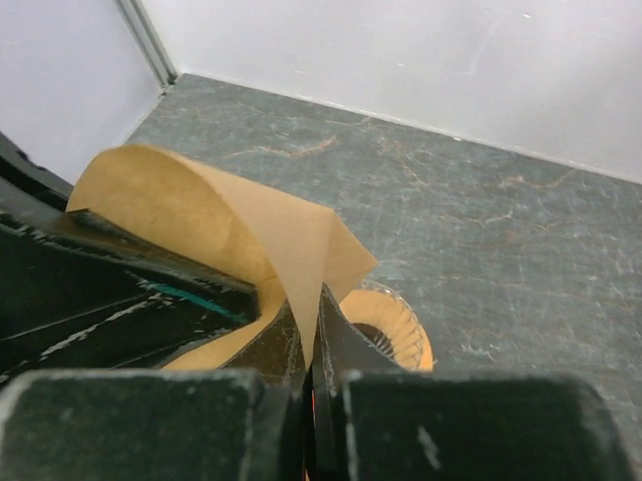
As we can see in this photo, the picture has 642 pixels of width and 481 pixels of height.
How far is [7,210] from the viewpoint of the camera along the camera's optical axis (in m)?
0.09

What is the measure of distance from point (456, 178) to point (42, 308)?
1.879 feet

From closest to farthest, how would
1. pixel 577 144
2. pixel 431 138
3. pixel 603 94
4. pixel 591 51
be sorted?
pixel 591 51
pixel 603 94
pixel 577 144
pixel 431 138

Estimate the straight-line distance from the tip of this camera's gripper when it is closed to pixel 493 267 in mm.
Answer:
444

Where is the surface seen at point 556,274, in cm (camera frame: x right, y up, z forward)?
(28.3, -4.1, 52.2)

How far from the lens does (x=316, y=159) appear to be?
658 mm

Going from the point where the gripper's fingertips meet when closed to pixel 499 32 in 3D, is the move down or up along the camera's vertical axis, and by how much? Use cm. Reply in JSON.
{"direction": "up", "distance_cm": 25.9}

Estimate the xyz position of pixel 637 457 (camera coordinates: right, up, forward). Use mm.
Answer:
(307, -211, 419)

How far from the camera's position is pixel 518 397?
33mm

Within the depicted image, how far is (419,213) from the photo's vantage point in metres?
0.59

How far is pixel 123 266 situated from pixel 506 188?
57.1cm

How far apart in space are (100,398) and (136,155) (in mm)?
96

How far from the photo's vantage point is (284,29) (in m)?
0.63

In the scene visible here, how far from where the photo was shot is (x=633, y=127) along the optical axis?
520 millimetres

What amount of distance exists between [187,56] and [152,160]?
0.76 metres

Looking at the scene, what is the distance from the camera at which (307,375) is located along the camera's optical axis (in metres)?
0.08

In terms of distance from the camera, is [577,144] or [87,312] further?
[577,144]

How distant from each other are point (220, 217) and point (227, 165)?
572mm

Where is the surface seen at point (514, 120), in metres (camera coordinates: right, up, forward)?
(0.261, 0.163, 0.587)

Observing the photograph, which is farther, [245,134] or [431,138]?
[245,134]

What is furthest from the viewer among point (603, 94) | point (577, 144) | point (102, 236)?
point (577, 144)

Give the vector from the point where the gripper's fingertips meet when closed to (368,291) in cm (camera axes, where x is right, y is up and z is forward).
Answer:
(4.5, -2.6, 22.4)

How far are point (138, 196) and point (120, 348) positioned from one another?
4.5 centimetres

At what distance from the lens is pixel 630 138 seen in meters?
0.53

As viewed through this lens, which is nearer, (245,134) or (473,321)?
(473,321)

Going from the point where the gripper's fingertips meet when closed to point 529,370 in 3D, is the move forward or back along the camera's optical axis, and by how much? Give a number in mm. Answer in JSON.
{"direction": "forward", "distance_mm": 321}

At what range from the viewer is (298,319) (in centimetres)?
10.7
